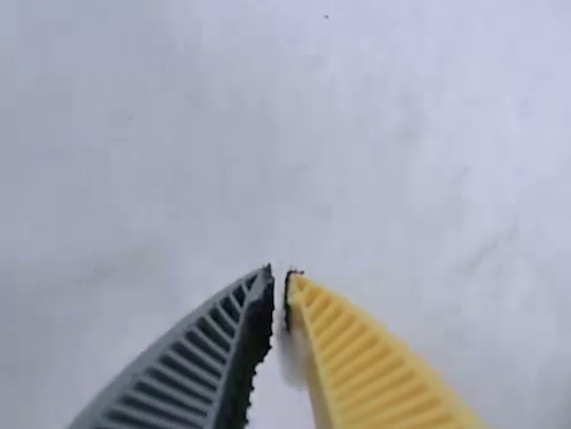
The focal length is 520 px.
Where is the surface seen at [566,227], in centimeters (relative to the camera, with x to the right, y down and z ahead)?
(9.0, 0.4, 16.3)

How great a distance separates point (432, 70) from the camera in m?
0.162

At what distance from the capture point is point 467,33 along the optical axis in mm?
165

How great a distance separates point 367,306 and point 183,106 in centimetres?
8.0

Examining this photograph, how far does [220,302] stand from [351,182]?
6.1 centimetres

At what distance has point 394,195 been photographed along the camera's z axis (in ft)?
0.519

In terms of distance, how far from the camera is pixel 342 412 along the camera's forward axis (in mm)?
88

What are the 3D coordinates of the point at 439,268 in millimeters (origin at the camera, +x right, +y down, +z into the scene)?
(47, 16, 158)

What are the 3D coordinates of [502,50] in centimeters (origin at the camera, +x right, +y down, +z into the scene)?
(7.0, -5.3, 16.5)

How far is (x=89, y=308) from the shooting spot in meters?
0.148

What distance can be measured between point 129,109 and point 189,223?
37mm

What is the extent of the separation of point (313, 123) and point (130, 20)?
2.41 inches

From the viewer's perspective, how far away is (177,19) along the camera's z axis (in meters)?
0.157

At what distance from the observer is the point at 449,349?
0.512ft

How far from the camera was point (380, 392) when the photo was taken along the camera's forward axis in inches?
3.59

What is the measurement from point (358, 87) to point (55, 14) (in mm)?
90

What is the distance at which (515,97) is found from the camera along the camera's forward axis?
6.48 inches

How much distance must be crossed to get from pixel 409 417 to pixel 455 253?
0.273 feet
